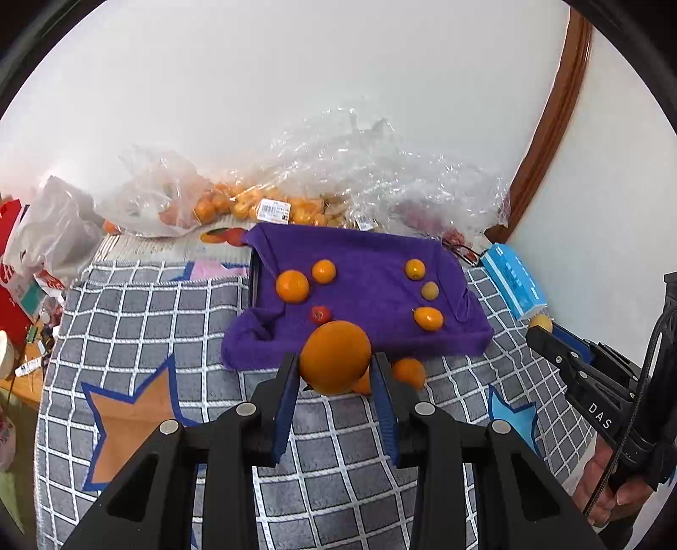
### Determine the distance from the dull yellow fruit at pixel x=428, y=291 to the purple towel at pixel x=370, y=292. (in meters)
0.092 meters

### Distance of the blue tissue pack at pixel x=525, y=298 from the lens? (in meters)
0.390 meters

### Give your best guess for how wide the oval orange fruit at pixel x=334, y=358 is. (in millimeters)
34 millimeters

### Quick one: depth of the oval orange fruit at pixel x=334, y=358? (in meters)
0.109 meters

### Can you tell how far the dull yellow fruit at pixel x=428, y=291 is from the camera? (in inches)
14.8 inches

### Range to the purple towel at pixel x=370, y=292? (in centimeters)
36.8 centimeters

